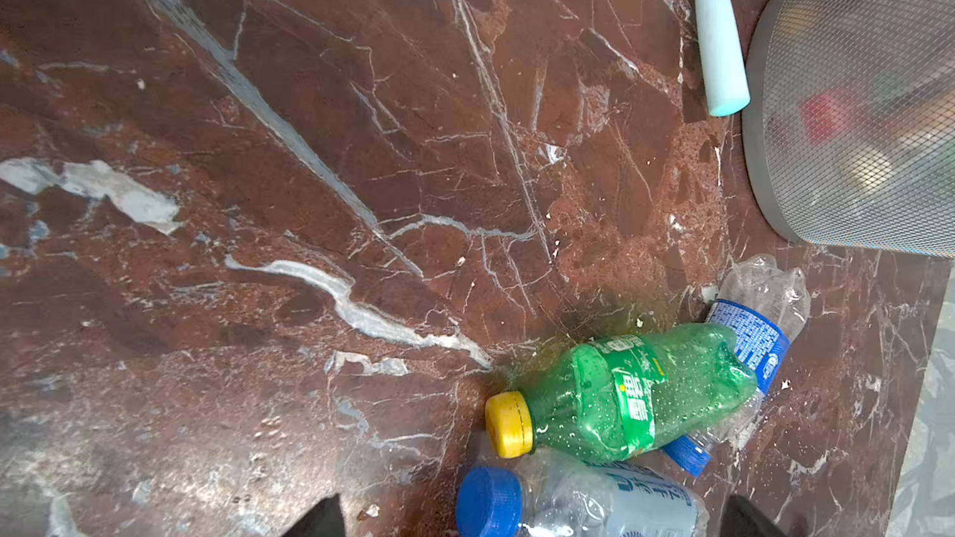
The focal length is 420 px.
Prompt: If a tag for the gripper must sit beside it facing the green bottle at 628,391, should it go on the gripper's left or right side?
Response: right

Prompt: Going by the picture, should the green bottle at 628,391 be shifted left or right to make it more off-centre?
Response: right

